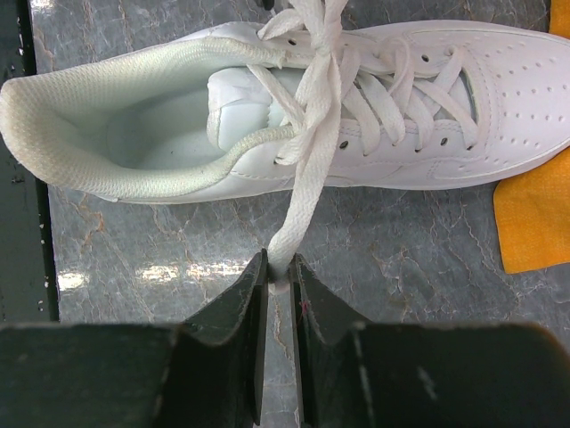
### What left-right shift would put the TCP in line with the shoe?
About 6.6 centimeters right.

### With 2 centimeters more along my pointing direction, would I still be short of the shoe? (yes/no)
yes

